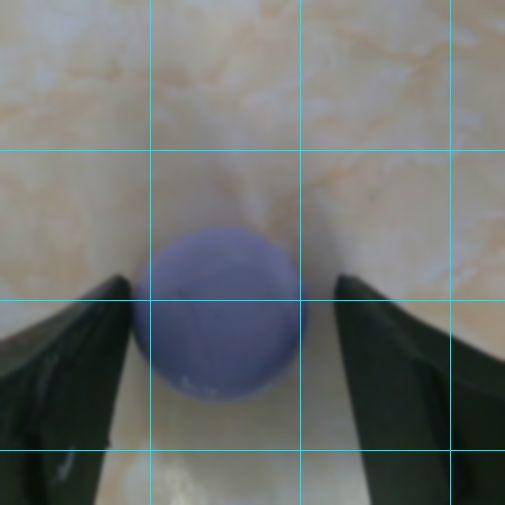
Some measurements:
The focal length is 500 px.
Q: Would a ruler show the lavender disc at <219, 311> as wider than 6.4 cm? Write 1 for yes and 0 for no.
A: 0
